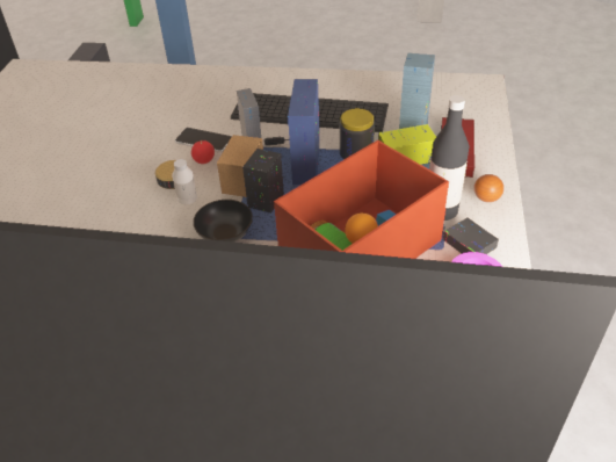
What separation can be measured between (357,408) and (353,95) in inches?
39.85

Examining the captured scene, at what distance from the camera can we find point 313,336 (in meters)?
1.037

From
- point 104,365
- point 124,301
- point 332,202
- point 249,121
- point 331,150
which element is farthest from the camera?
point 331,150

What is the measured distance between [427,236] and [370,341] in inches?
16.80

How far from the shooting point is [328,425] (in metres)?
1.224

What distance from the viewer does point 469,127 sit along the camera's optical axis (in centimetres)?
168.6

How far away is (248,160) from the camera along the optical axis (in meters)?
1.467

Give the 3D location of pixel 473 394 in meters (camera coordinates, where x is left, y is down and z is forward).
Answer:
(-0.269, 0.265, 1.077)

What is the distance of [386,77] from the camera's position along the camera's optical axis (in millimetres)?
1947

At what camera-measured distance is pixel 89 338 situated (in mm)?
1150

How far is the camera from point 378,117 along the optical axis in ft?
5.790

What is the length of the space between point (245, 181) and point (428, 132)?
1.591 ft

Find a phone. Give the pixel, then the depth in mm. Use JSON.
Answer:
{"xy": [203, 135], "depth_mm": 1752}

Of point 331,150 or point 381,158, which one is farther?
point 331,150

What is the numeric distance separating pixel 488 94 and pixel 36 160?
1.290 meters

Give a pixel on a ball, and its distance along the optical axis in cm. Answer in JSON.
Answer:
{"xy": [488, 188], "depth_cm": 148.1}

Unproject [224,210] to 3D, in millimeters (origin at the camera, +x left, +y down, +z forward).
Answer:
(198, -48, 1502)

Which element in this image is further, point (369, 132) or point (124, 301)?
point (369, 132)

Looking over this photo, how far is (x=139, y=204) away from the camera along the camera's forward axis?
1563mm

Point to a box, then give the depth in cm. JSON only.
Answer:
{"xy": [411, 142], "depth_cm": 159.0}
